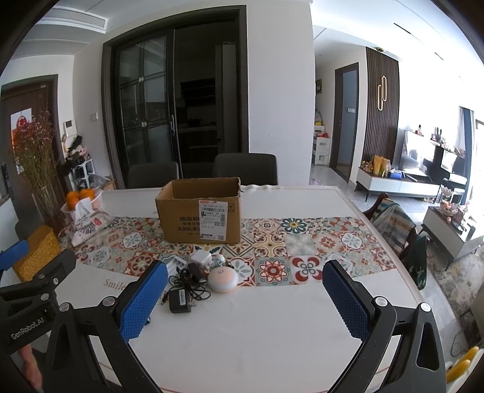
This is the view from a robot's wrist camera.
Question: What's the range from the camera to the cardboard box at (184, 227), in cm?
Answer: ~50.4 cm.

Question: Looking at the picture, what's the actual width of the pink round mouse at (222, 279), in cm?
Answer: ~7.0 cm.

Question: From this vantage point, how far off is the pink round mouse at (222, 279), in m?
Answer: ~0.394 m.

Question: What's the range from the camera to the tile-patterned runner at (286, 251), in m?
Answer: ~0.513 m.

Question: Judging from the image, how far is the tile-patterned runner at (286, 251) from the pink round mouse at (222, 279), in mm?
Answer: ~209 mm.

